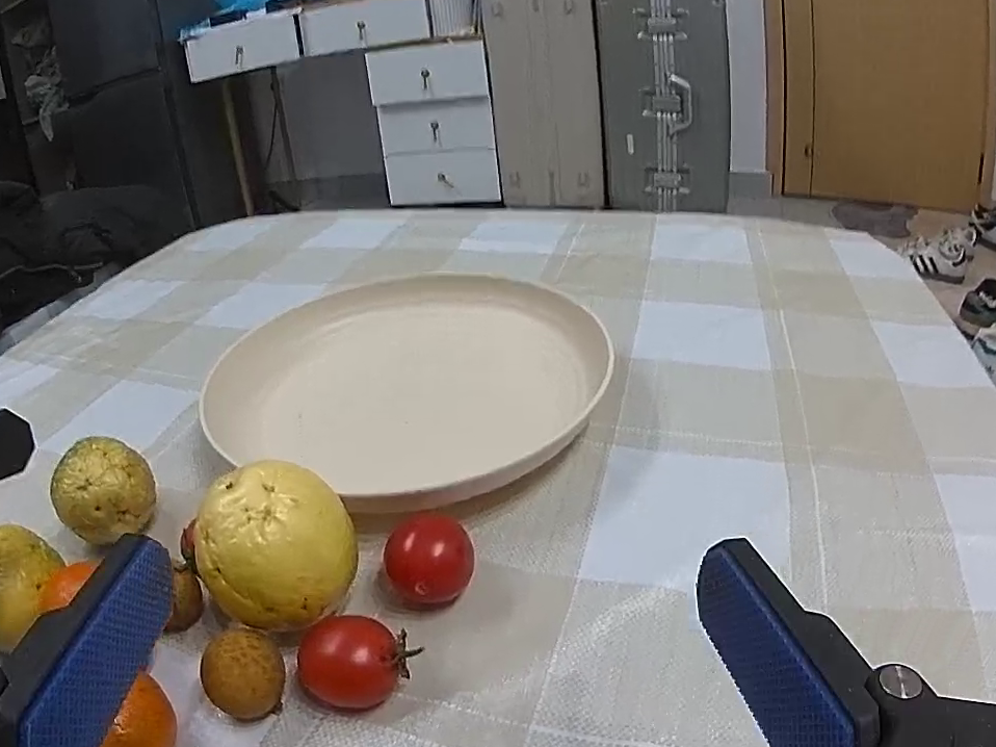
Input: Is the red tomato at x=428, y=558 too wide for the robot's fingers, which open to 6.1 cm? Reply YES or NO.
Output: NO
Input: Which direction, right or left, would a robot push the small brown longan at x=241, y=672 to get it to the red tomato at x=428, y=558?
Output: right
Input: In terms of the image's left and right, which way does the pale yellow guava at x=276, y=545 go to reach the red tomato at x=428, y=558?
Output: right
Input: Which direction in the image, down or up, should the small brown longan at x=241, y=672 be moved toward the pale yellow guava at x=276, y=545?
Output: up
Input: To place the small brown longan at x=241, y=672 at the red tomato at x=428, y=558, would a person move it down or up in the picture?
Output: up
